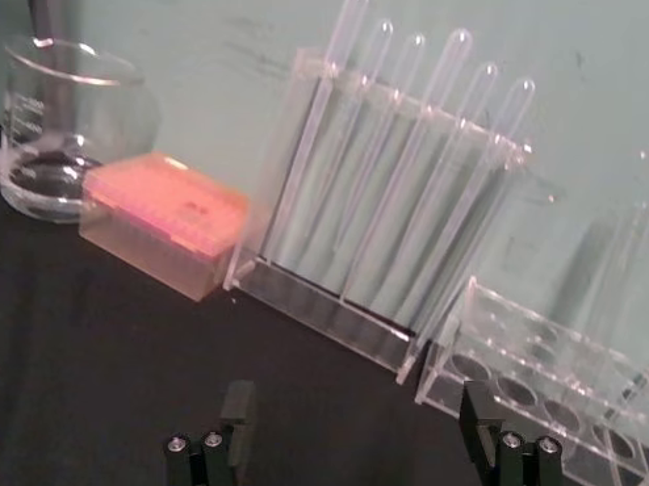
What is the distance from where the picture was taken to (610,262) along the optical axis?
0.366 m

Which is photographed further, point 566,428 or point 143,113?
point 143,113

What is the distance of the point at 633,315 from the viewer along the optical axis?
37.6 centimetres

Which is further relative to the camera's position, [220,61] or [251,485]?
[220,61]

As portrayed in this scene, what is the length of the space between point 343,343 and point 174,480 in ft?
0.869

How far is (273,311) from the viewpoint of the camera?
15.56 inches

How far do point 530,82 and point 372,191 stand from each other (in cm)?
13.5

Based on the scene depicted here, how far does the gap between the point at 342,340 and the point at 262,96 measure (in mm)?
202

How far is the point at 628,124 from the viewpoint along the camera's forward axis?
1.091 ft

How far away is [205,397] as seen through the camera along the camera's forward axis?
30.3 cm

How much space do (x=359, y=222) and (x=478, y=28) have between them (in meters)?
0.166

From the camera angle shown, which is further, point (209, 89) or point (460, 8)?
point (209, 89)

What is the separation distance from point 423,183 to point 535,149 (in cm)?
8.1

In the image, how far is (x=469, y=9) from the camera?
13.33 inches

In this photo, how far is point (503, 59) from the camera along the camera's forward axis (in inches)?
13.51

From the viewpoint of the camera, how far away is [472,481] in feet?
1.029

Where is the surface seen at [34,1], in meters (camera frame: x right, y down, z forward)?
(-0.219, -0.182, 0.388)

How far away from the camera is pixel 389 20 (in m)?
0.357

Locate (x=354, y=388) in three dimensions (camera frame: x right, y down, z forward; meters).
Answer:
(0.020, 0.098, 0.351)

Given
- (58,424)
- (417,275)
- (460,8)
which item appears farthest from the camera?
(417,275)

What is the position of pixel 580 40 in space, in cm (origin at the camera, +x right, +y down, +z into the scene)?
(16.4, -13.0, 32.4)

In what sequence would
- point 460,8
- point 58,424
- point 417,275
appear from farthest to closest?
point 417,275
point 460,8
point 58,424

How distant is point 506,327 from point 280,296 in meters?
0.173
